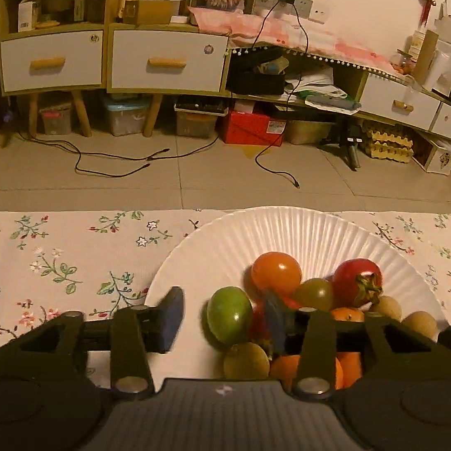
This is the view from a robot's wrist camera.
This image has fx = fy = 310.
To grasp the green fruit, the gripper must open about 2.6cm.
For the white plate versus the green fruit, the deeper object is the white plate.
The Euclidean distance from the green fruit at x=230, y=314 to the white plate at x=299, y=231 measures 10.0cm.
